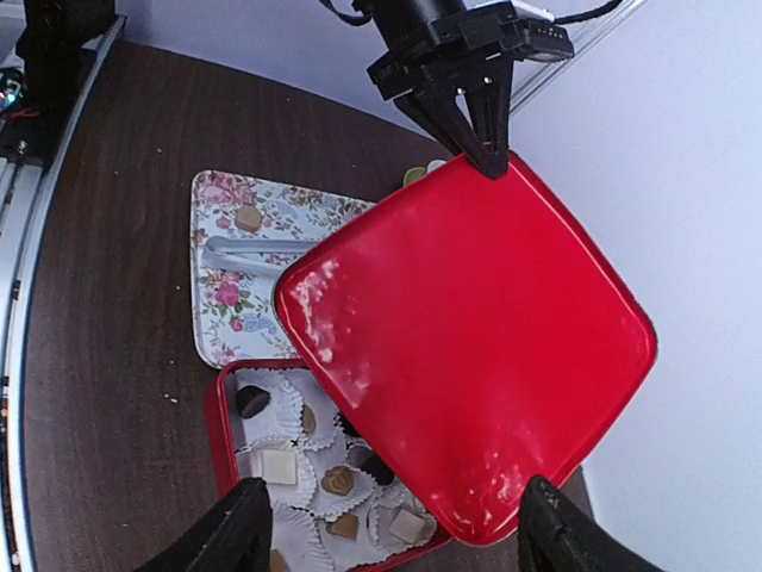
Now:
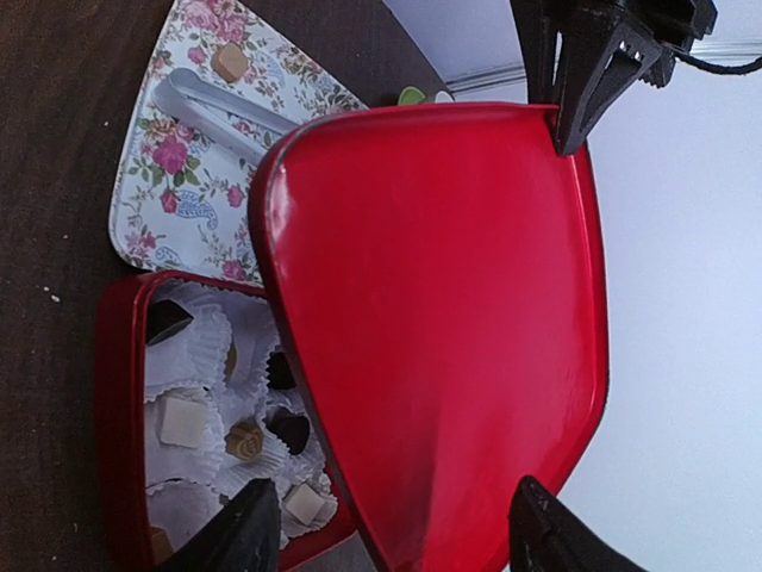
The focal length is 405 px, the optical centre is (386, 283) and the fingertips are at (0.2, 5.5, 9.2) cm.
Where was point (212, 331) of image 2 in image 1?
[288, 401]
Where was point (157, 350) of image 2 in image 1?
[253, 422]
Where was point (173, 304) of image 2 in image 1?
[252, 387]
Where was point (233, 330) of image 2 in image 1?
[304, 396]
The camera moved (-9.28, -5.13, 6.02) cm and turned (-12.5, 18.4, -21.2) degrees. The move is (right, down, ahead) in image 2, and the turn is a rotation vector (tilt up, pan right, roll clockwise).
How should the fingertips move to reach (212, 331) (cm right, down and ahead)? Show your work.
In image 1: (288, 401)
Lens distortion: small
Without the rotation = (288, 401) rotated by (12.5, -18.4, 21.2) degrees = (115, 247)
Parallax in x = 115 - 212 = -97 px
Pixels from centre = 115 - 386 = -271 px
Depth = (focal length × move right - pixels from centre × move ahead) / parallax = (405 × (-9.28) - (-271) × 6.02) / (-97) = (-3758.4 - (-1631.42)) / (-97) = -2126.98 / (-97) = 21.9 cm
Right of the camera ≈ -10.2 cm
Down from the camera ≈ 2.8 cm
From the fingertips = (right, down, depth) - fingertips = (-10.2, 2.8, 21.9) - (0.2, 5.5, 9.2) = (-10.4, -2.7, 12.7) cm
Between the fingers? no
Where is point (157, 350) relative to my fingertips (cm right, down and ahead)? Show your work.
In image 1: (253, 422)
Lens distortion: noticeable, but triangulation still works here
Without the rotation = (253, 422) rotated by (12.5, -18.4, 21.2) degrees = (63, 256)
Parallax in x = 63 - 157 = -94 px
Pixels from centre = 63 - 386 = -323 px
Depth = (focal length × move right - pixels from centre × move ahead) / parallax = (405 × (-9.28) - (-323) × 6.02) / (-94) = (-3758.4 - (-1944.46)) / (-94) = -1813.94 / (-94) = 19.3 cm
Right of the camera ≈ -12.4 cm
Down from the camera ≈ 3.7 cm
From the fingertips = (right, down, depth) - fingertips = (-12.4, 3.7, 19.3) - (0.2, 5.5, 9.2) = (-12.6, -1.8, 10.1) cm
Between the fingers? no
